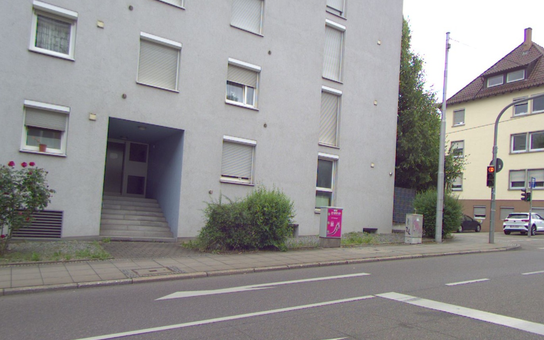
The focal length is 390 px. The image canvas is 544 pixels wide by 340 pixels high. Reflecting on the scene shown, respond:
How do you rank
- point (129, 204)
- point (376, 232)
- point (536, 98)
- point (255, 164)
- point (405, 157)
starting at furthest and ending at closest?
point (536, 98) → point (405, 157) → point (376, 232) → point (255, 164) → point (129, 204)

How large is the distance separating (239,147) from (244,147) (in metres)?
0.22

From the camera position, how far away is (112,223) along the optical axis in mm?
12290

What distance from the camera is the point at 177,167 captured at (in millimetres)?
13090

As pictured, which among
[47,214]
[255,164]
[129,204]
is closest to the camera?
[47,214]

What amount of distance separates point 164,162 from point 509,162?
100ft

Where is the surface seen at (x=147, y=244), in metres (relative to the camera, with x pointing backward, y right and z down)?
(-11.20, -3.69, 2.12)

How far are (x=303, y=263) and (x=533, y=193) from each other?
29765 mm

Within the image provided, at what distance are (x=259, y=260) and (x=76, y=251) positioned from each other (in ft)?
15.0

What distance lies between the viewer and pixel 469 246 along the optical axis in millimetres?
14497

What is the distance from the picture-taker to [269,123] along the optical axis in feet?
49.9

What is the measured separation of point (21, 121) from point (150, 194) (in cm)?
571

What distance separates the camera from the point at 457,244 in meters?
14.6

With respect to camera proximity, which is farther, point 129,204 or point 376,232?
point 376,232

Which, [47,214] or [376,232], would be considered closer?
[47,214]

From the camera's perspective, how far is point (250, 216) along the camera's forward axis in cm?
1142

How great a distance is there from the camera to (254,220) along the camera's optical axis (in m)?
11.4

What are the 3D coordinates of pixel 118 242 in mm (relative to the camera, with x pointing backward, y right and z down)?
(-11166, -4546, 2055)

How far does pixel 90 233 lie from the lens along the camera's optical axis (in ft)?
37.0

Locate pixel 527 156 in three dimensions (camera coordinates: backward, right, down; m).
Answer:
(-32.88, 20.28, -0.98)

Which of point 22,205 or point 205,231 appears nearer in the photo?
point 22,205

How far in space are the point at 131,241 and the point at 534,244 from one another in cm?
1620

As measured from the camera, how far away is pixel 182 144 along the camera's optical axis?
13.1 meters
